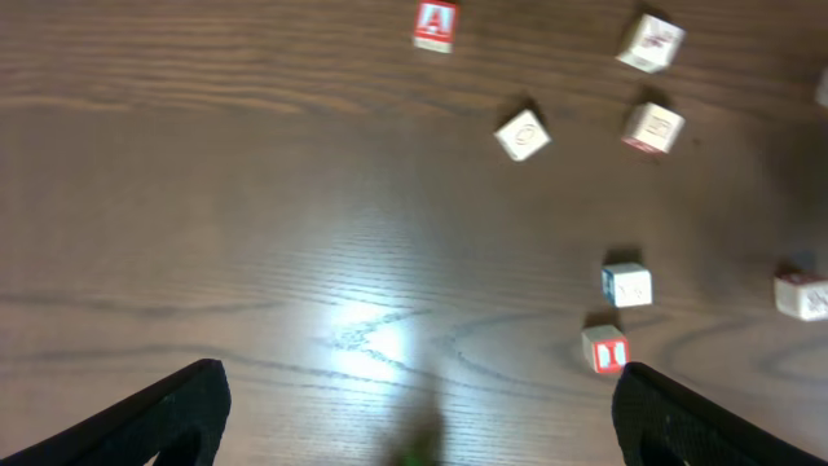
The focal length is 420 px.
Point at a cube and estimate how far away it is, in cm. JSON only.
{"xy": [435, 26], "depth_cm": 33.3}
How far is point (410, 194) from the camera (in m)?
0.387
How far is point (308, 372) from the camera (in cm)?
42.1
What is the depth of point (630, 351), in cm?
40.2
